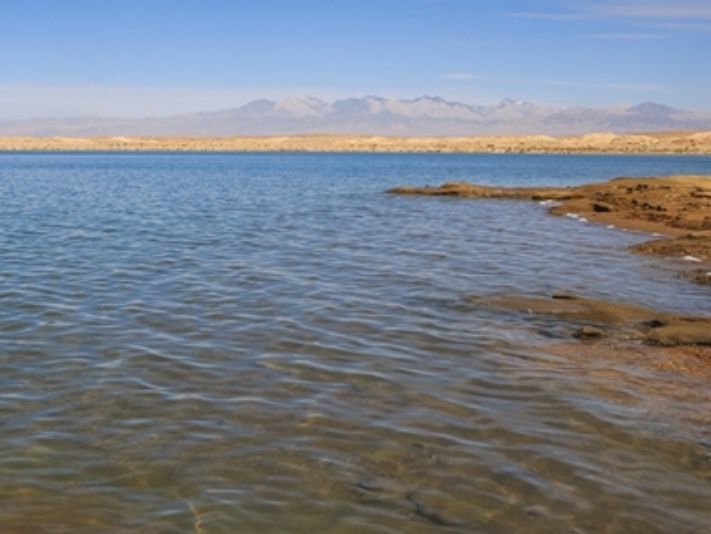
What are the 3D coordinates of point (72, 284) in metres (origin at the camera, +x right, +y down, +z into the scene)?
(-5.57, 0.36, 15.62)

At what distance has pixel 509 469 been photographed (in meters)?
7.70

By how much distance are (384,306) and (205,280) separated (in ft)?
13.4

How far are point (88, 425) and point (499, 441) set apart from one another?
401cm

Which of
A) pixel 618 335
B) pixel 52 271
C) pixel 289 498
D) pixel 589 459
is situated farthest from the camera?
pixel 52 271

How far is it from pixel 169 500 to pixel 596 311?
9.60 m

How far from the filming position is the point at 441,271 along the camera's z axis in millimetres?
18771

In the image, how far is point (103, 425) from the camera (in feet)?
26.5

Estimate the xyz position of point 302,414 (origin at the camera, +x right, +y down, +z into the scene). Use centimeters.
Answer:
(-59, 155, 880)

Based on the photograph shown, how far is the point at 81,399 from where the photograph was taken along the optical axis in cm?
877

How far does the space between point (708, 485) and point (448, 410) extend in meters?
2.48

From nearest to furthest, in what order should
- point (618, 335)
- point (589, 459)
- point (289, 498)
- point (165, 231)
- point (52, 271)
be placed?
point (289, 498) → point (589, 459) → point (618, 335) → point (52, 271) → point (165, 231)

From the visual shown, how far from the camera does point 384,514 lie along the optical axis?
21.8 feet

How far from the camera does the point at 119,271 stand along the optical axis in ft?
57.1

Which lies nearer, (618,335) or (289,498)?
(289,498)

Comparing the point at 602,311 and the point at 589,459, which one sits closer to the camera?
the point at 589,459

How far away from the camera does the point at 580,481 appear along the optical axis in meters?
7.51

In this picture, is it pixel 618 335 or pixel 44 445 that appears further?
pixel 618 335

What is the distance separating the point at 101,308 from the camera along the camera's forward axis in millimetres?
13481

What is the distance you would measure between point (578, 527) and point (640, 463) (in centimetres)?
155

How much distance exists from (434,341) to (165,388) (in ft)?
14.1

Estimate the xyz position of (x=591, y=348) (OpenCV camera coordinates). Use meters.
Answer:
(3.14, 1.11, 12.19)

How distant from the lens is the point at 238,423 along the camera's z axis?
839 centimetres
